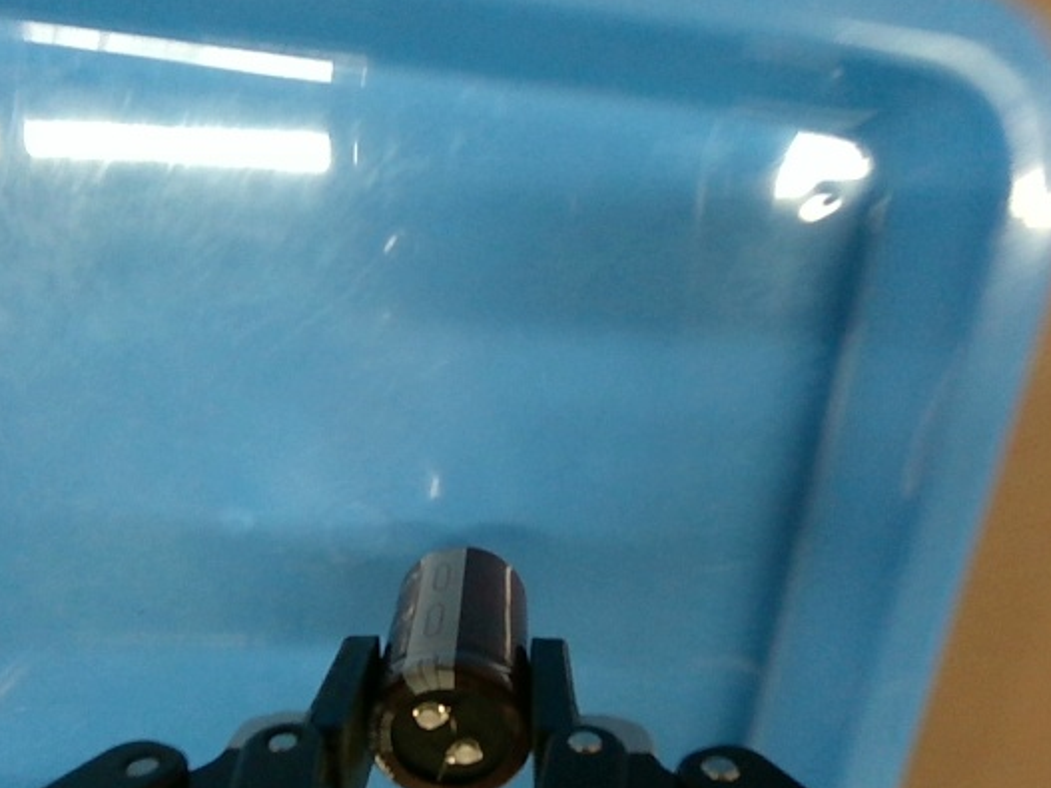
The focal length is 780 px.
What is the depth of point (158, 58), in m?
0.16
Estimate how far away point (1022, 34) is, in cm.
14.4
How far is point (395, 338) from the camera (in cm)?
17.9
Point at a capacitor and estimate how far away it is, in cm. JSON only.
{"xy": [451, 715], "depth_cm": 13.4}
